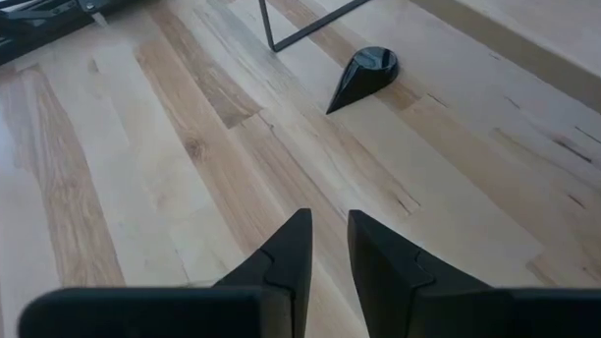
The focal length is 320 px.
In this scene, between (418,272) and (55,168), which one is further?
(55,168)

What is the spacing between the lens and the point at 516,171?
0.249 metres

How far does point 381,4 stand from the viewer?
374 mm

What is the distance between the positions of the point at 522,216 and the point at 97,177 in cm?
36.1

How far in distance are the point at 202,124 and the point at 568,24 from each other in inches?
10.96

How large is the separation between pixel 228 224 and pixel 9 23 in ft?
1.322

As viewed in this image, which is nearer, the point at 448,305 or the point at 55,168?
the point at 448,305

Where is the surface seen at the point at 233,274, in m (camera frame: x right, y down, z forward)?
(-0.013, 0.021, 0.063)

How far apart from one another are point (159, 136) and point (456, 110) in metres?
0.282

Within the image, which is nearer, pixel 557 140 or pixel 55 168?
pixel 557 140

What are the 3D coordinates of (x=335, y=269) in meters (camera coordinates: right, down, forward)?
(0.025, 0.072, 0.229)

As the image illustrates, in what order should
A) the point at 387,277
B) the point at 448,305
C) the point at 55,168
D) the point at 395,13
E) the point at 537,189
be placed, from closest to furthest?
the point at 448,305 → the point at 387,277 → the point at 537,189 → the point at 55,168 → the point at 395,13

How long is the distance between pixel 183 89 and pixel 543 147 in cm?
34.2

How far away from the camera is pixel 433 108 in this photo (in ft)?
0.950

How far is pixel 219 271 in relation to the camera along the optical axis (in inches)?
9.40

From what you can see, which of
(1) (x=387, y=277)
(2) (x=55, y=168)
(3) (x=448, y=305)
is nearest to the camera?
(3) (x=448, y=305)

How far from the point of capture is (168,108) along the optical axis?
13.05 inches

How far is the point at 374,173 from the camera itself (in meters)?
0.264

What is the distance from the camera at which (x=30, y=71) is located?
393 mm

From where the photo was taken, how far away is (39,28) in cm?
40.7

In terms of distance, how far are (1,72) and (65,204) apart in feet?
0.835

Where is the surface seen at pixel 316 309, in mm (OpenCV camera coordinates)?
(11, 96, 217)

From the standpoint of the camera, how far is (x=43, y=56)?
16.01 inches
